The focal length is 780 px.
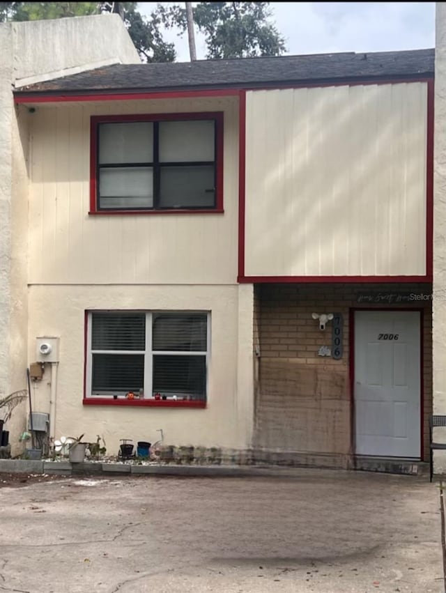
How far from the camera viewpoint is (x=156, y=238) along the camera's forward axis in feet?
38.1

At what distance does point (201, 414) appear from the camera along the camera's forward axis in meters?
11.4

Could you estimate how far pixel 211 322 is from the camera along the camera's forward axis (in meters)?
11.6

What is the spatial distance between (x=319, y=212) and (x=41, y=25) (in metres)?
5.31

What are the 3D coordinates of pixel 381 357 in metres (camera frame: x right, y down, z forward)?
(2.36, 0.90, 11.55)

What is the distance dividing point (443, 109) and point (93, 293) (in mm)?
5663

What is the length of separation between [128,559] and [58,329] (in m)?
5.96

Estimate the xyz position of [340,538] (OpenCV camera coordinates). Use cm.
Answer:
(107, 221, 711)

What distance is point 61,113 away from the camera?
12.0 metres

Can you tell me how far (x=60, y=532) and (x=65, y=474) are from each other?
11.6 ft

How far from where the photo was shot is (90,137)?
1191 centimetres

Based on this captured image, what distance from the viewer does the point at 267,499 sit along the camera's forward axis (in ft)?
29.2

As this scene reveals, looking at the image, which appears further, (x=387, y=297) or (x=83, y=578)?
(x=387, y=297)

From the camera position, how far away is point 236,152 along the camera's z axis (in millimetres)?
11500

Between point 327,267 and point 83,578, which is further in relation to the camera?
point 327,267

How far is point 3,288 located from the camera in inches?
449

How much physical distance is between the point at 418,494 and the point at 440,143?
447 cm

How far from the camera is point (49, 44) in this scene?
12.2 meters

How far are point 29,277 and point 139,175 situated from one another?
7.61ft

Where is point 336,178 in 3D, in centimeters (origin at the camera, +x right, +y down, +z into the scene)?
(157, -163, 1068)
